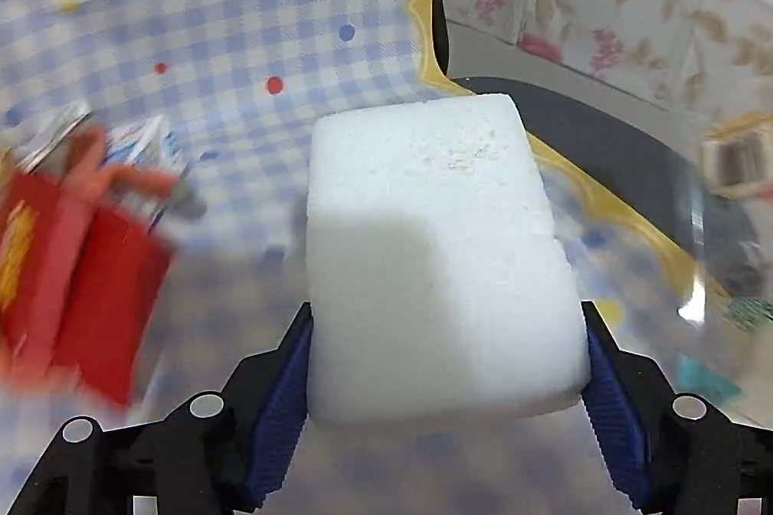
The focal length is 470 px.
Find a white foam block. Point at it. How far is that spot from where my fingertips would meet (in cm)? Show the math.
Where the fingertips would meet: pixel (444, 317), depth ≈ 13.1 cm
White foam block: pixel (443, 286), depth ≈ 11.2 cm
Forward = object depth - fingertip depth = 11.2 - 13.1 = -1.9 cm
Right of the fingertips ≈ 0.0 cm
Down from the fingertips ≈ -1.3 cm
Distance = √(forward² + right² + down²) = √((-1.9)² + 0.0² + (-1.3)²) = 2.3 cm
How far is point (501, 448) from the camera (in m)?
0.167
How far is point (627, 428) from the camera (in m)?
0.073
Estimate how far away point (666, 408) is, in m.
0.073
